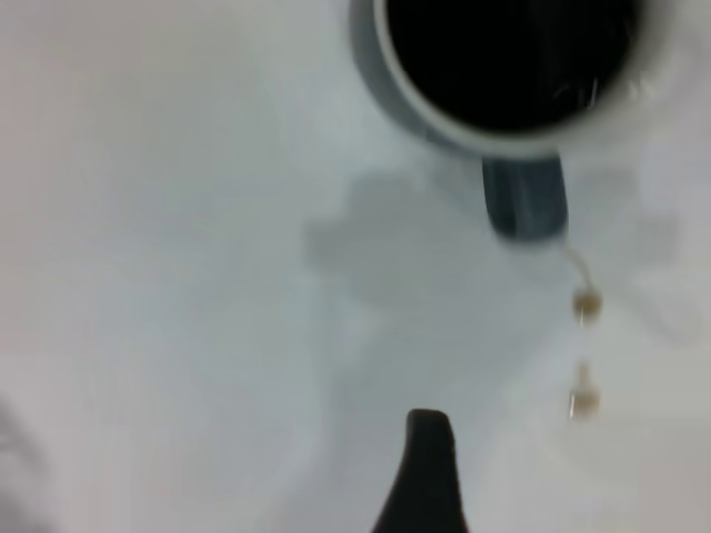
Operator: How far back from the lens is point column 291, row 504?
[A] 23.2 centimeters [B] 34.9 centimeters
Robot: [B]
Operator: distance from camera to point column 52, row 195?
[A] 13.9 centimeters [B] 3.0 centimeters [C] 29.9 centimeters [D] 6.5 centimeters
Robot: [C]
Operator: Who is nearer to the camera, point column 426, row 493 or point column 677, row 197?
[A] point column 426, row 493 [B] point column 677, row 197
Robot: [A]
